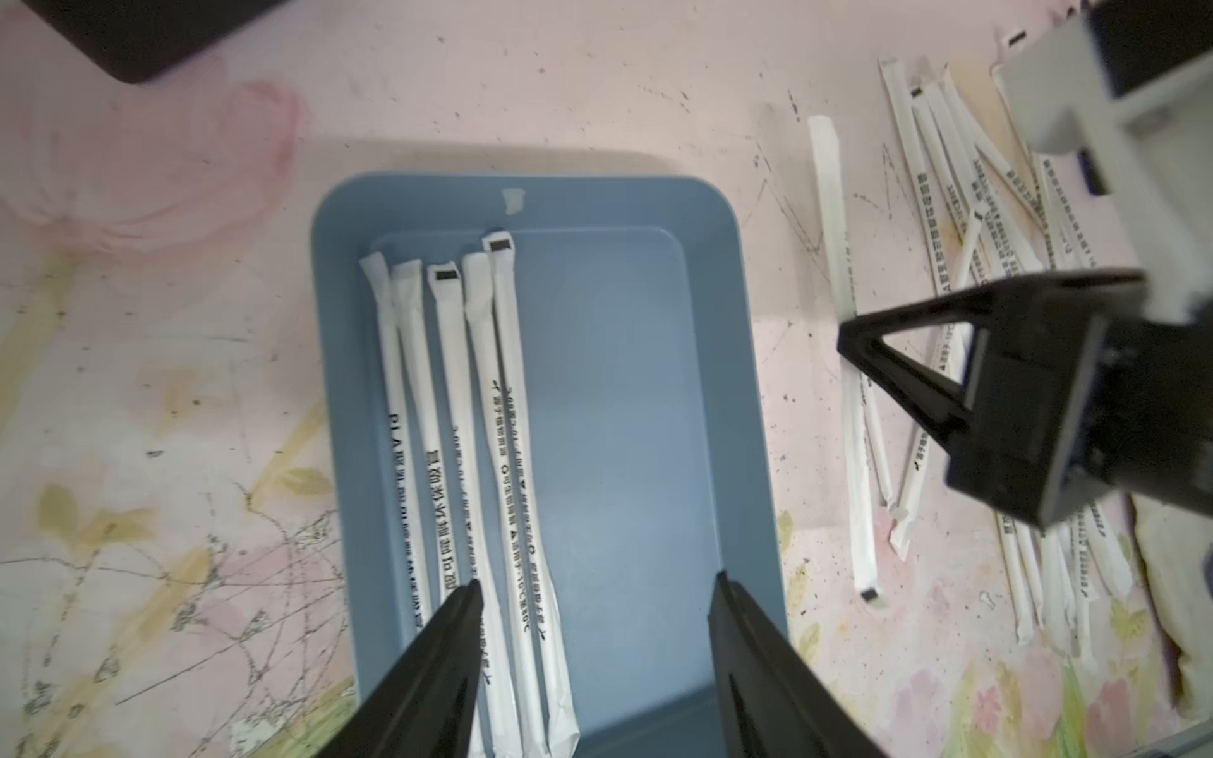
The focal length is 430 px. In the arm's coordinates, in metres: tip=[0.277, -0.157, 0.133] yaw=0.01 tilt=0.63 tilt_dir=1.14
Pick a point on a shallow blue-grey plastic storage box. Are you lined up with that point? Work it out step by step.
Shallow blue-grey plastic storage box: pixel (637, 348)
Where the gripper would land, going straight down: (529, 505)
Gap right in the picture ≈ 0.058 m
Gap up in the picture ≈ 0.073 m
Picture right, in the arm's axes = (cos(yaw), sin(yaw)) = (cos(0.01), sin(0.01)) = (1.000, 0.010)
Picture up, in the arm's axes = (-sin(yaw), cos(yaw)) = (-0.010, 1.000)
Move = gap right × picture right + gap up × picture up = 0.058 × (1.000, 0.010) + 0.073 × (-0.010, 1.000) = (0.057, 0.074) m
New position = tip + move = (0.277, -0.157) + (0.057, 0.074) = (0.334, -0.083) m
Length of the move = √(0.057² + 0.074²) = 0.093 m
Lined up (within 0.02 m)? 0.093 ≥ 0.02, so no
